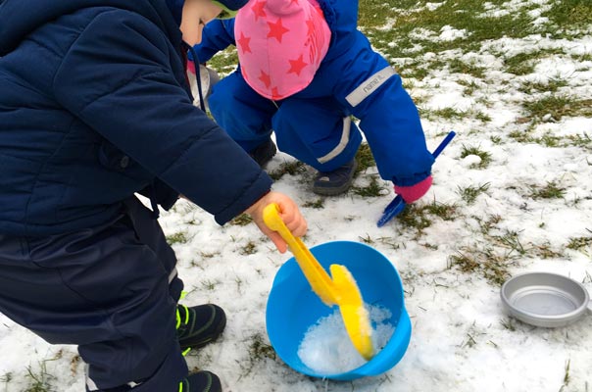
- Give me a length estimate for the yellow plastic shovel located at (327, 285). Report lengths in centimeters. Roughly is fine.
- End to end, the yellow plastic shovel located at (327, 285) spans about 26 cm.
- Give me a length estimate for the yellow shovel handle located at (302, 257). Report lengths in centimeters. Roughly is fine.
- End to end, the yellow shovel handle located at (302, 257) spans about 16 cm.
- checking depth order, the blue plastic shovel located at (399, 200) or the yellow shovel handle located at (302, 257) nearer the camera?
- Of the blue plastic shovel located at (399, 200) and the yellow shovel handle located at (302, 257), nearest the camera position is the yellow shovel handle.
- Give me the width of the yellow shovel handle located at (302, 257), please. Report lengths in centimeters. Roughly is fine.
- The true width of the yellow shovel handle located at (302, 257) is 2 cm.
- Could you tell me how far apart the yellow plastic shovel located at (327, 285) and the blue plastic shovel located at (399, 200) really are, in centimeters? Roughly is fine.
- Straight-line distance, the yellow plastic shovel located at (327, 285) to the blue plastic shovel located at (399, 200): 37 cm.
